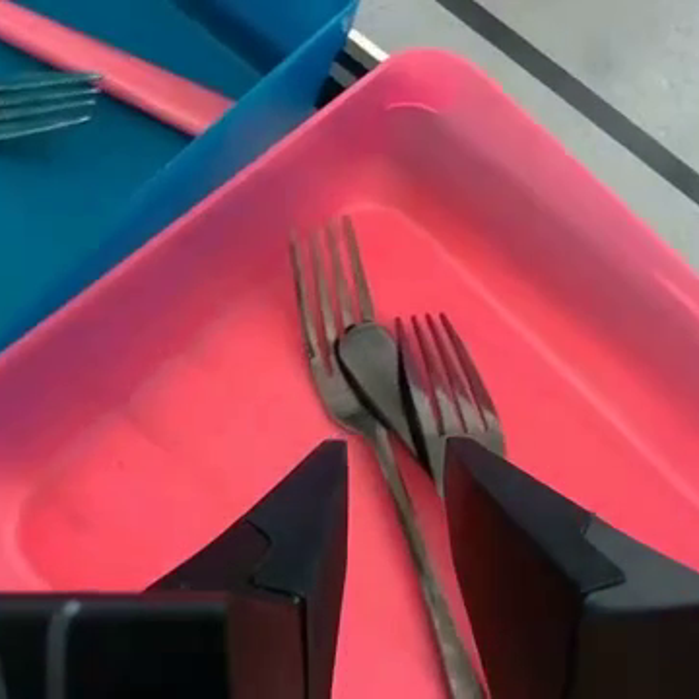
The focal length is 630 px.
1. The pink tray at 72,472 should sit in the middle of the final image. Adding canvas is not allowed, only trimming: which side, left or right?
Right.
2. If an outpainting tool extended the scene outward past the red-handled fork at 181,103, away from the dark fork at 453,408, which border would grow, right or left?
Left.
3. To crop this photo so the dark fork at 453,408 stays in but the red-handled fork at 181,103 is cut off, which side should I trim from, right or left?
Left.
